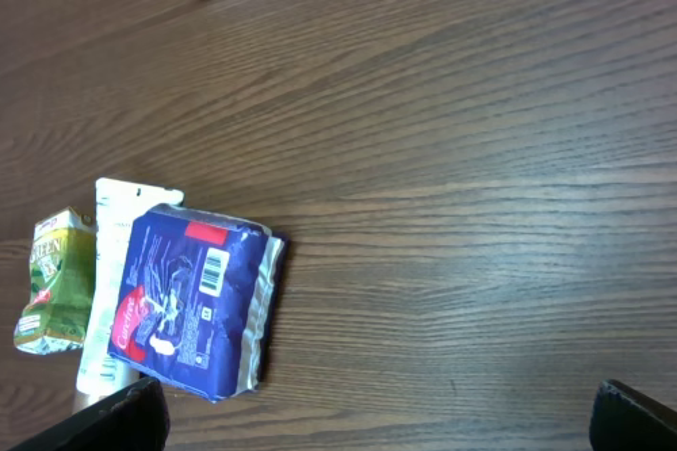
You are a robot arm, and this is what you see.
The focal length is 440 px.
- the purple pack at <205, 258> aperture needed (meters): 0.12
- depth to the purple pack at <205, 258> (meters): 0.32
